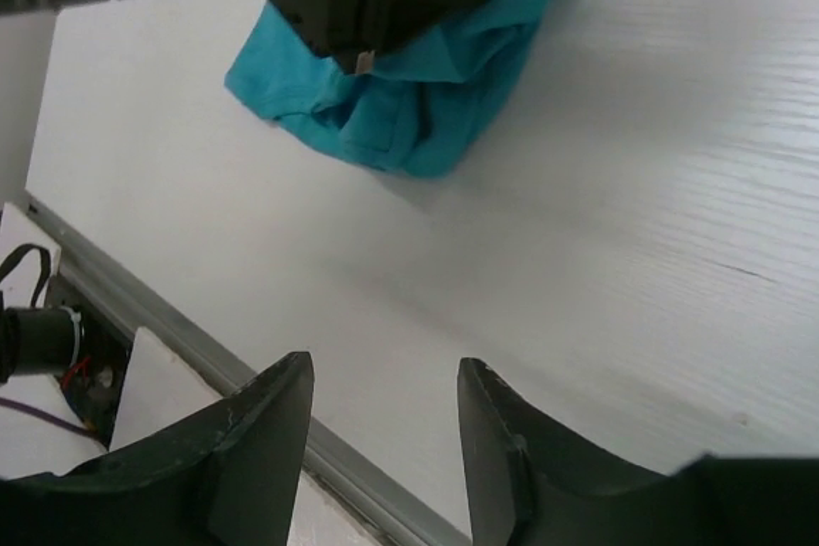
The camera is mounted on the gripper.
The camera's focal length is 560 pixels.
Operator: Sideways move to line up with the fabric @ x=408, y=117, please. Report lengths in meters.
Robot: 0.006 meters to the right to line up with the fabric @ x=408, y=117.
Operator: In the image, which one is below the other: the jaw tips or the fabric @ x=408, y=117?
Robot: The jaw tips appear below the fabric @ x=408, y=117 in the image.
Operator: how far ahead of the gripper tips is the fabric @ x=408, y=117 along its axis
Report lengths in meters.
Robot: Looks like 0.168 meters.
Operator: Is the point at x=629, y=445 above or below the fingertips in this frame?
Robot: The point at x=629, y=445 appears below the fingertips in the frame.
